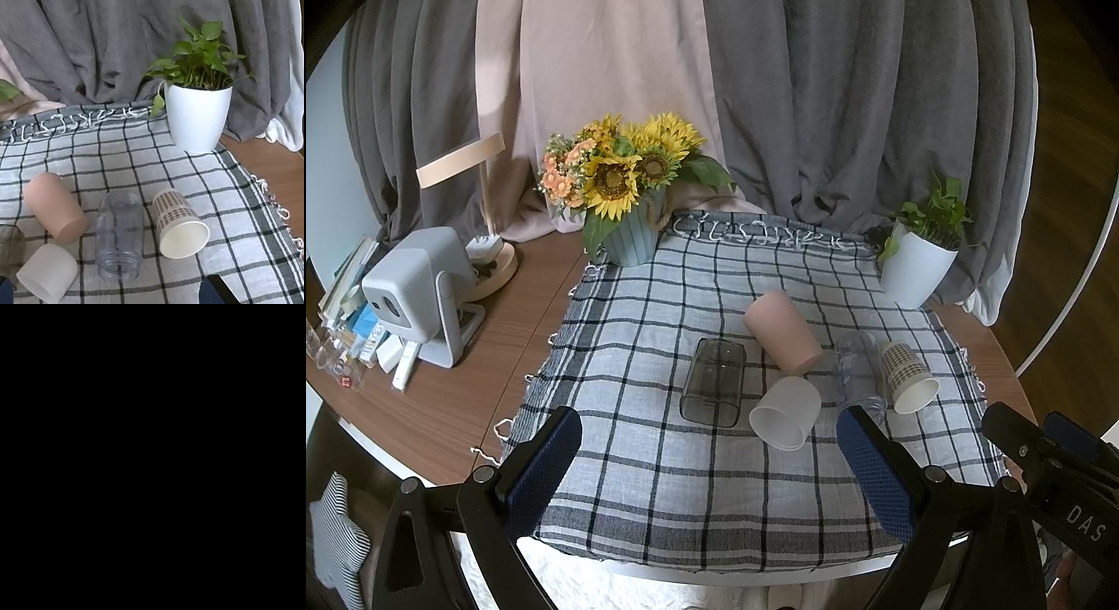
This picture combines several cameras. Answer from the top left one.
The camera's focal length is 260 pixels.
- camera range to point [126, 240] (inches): 12.5
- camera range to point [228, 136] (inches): 24.4
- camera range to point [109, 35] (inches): 20.1
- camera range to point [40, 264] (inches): 11.0
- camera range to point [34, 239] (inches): 14.9
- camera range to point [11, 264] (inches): 13.2
